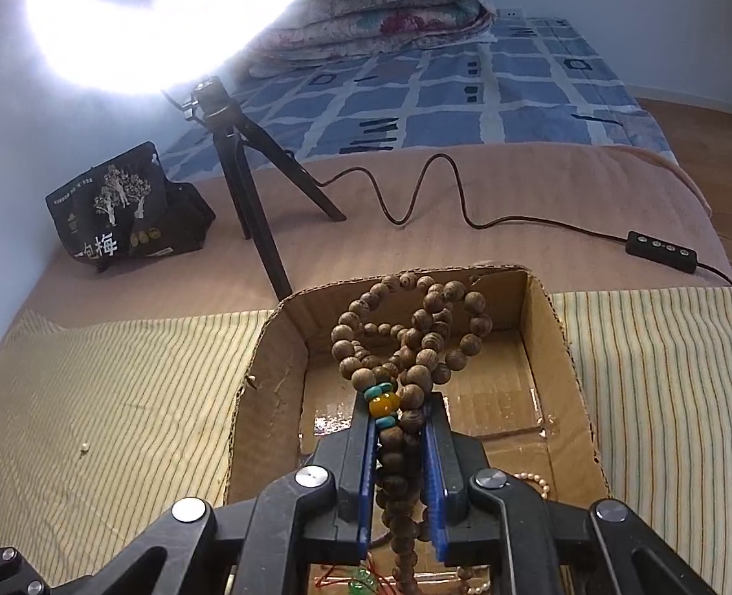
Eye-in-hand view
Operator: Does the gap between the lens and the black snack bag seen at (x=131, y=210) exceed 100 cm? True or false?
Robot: False.
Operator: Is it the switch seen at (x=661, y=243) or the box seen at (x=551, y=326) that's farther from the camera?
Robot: switch
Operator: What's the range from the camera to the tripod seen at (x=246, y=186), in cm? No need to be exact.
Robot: 32
